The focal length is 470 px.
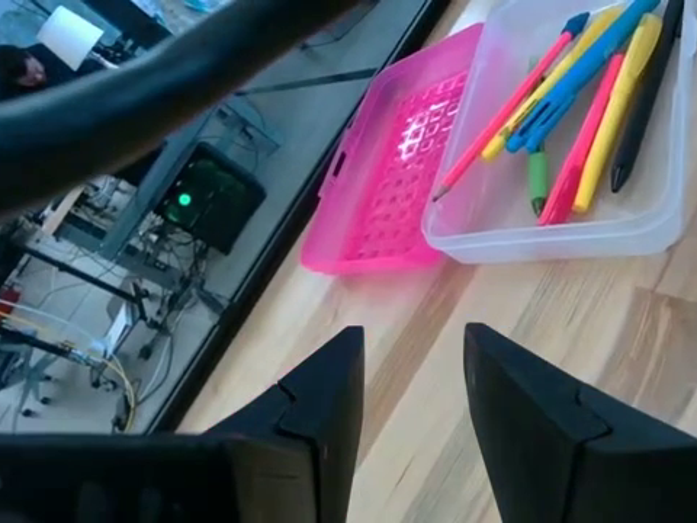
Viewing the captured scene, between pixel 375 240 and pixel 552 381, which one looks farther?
pixel 375 240

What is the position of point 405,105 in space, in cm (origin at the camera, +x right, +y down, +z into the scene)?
(5.4, -14.7, 44.1)

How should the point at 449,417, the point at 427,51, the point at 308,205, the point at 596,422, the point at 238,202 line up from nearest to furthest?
1. the point at 596,422
2. the point at 449,417
3. the point at 427,51
4. the point at 308,205
5. the point at 238,202

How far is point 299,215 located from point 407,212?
140 mm

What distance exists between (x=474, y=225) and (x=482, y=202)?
18 millimetres

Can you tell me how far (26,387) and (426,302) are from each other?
166.48 inches

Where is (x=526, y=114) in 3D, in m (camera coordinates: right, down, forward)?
(0.110, -0.091, 0.285)

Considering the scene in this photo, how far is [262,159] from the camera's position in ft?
10.402

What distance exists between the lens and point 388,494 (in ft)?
0.823

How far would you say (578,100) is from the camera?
0.926 ft

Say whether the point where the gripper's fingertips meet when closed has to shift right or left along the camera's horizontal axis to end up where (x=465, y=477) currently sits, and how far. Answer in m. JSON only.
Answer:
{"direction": "right", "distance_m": 0.041}

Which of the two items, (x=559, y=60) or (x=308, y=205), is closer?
(x=559, y=60)

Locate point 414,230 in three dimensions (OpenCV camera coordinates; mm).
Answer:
(48, -23, 340)

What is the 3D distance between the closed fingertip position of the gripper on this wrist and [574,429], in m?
0.051

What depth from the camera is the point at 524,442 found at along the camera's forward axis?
0.236 ft

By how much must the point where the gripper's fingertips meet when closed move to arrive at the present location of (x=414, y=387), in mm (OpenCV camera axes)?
(23, 54, 166)

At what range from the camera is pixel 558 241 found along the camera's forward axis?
21.6 cm

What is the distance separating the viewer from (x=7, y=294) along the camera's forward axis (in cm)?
281.2

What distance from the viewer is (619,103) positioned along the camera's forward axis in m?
0.253

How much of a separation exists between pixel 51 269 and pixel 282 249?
3338 millimetres

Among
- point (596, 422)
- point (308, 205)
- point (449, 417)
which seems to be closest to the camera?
point (596, 422)

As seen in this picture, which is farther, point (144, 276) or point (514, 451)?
point (144, 276)

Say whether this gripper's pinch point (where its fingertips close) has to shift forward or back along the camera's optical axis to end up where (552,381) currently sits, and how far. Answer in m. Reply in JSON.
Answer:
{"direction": "back", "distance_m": 0.036}

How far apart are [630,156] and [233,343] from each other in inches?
14.24

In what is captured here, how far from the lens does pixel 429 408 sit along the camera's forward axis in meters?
0.260

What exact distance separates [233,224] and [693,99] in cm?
265.6

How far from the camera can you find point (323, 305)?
0.381 meters
